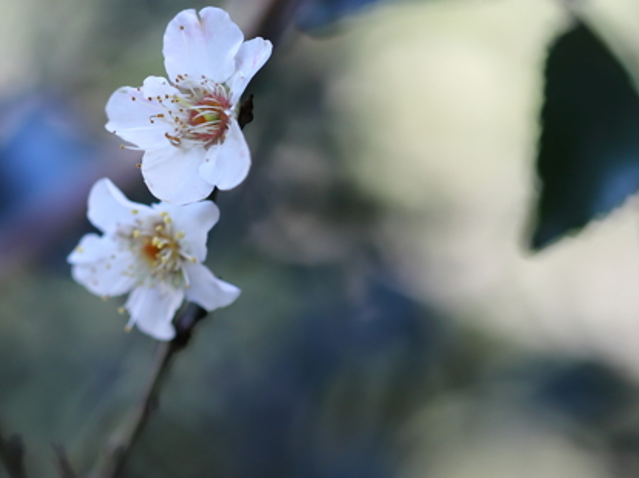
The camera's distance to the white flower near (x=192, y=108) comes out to 18.9 cm.
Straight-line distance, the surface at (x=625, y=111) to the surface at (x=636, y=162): 0.8 cm.
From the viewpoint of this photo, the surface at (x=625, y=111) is 18.1 cm away.
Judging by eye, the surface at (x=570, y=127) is 18.1 cm from the camera.
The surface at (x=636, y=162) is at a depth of 17.7 cm.
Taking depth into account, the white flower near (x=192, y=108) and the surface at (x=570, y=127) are 5.0 cm apart.
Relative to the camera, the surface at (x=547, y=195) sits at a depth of 17.8 cm.
